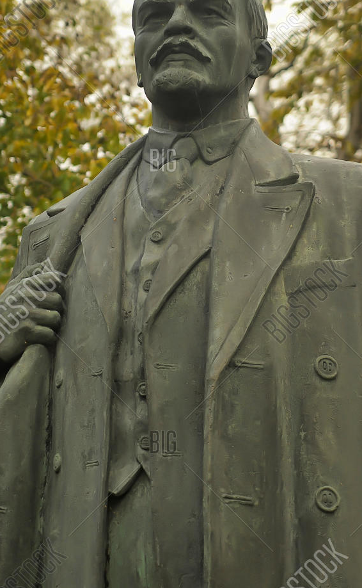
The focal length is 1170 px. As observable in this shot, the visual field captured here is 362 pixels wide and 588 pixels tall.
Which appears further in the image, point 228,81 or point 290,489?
point 228,81

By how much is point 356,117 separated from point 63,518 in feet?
24.6

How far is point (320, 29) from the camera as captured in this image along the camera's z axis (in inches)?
398

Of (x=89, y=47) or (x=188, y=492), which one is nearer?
(x=188, y=492)

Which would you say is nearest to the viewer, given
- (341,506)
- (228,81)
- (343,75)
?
(341,506)

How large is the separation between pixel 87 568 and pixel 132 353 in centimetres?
66

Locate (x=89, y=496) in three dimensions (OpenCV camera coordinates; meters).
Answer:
(-0.27, 0.60, 3.51)

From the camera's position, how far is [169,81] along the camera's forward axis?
3916 millimetres

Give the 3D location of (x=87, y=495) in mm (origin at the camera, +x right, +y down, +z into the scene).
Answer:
(-277, 596, 3519)

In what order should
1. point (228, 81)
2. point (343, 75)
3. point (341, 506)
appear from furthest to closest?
1. point (343, 75)
2. point (228, 81)
3. point (341, 506)

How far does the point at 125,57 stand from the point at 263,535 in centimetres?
835

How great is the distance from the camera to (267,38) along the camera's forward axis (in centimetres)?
433

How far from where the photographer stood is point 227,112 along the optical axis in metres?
4.11

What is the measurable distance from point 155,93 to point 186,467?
4.36 feet

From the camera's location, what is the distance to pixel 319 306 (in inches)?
142

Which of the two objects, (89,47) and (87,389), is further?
(89,47)

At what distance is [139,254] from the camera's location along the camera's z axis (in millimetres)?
3860

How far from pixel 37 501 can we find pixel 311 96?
767cm

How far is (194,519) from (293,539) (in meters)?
0.29

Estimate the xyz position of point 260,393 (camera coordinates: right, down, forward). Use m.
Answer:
(0.23, 0.29, 3.46)

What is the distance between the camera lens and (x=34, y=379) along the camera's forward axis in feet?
12.5

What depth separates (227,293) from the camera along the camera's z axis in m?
3.56

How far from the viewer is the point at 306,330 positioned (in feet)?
11.7
